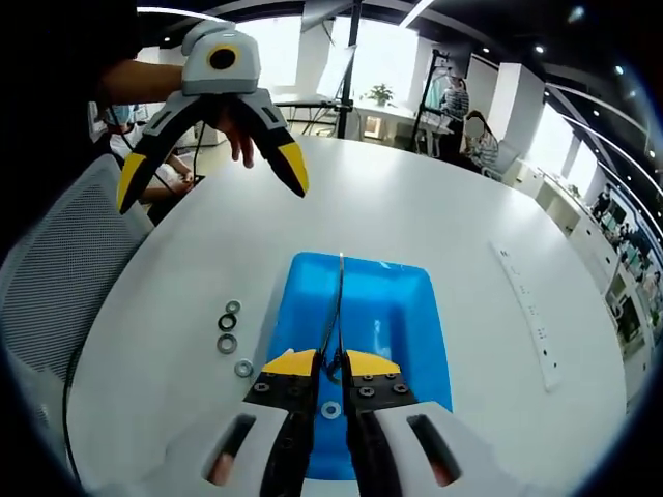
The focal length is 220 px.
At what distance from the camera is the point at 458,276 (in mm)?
261

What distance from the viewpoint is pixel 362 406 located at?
0.061 meters

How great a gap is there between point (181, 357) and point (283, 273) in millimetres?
141

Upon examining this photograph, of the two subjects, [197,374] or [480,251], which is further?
[480,251]

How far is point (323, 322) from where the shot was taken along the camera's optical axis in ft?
0.645

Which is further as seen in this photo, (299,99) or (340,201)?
(299,99)

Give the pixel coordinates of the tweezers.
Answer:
(339,300)

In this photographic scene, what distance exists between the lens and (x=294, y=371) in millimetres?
84

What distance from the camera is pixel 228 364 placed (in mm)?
154

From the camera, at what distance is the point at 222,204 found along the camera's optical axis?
0.320 m

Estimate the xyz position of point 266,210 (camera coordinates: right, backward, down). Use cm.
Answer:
(-10.0, -31.7, -6.4)

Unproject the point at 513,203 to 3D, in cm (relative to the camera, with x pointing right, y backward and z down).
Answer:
(60.2, -53.3, -16.6)

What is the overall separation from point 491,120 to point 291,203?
4.413 m

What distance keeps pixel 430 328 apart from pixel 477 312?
0.120 meters

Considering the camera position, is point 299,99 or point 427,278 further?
point 299,99

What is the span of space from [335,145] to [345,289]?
531 mm

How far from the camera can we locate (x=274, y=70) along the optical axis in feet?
7.297

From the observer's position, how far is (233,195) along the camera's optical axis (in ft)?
1.122
